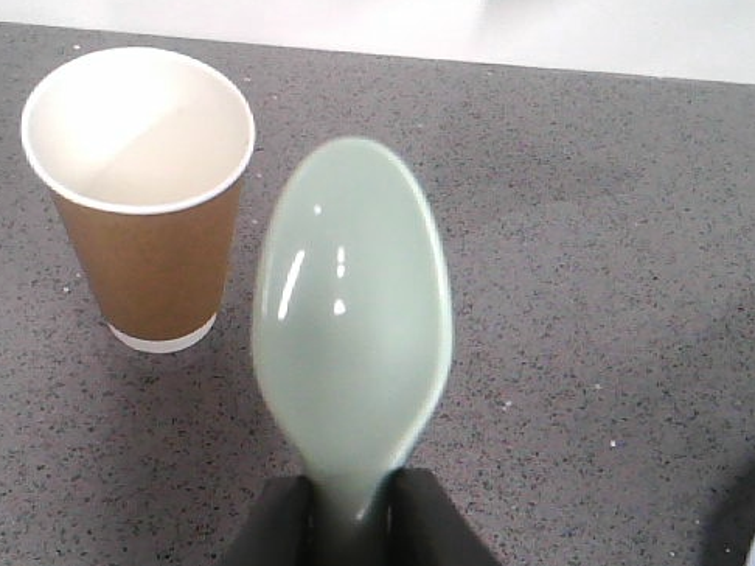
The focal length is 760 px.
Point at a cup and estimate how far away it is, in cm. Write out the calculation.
Pixel: (145, 193)
Edges: (98, 52), (220, 302)
Size in the image = sqrt((220 - 98)^2 + (302 - 52)^2) = 278 px
Real size ≈ 12.6 cm
Depth = focal length * real size / size in the image = 760 * 12.6 / 278 = 34.4 cm
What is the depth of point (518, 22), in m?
0.531
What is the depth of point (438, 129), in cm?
51.4
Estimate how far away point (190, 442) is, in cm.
37.6
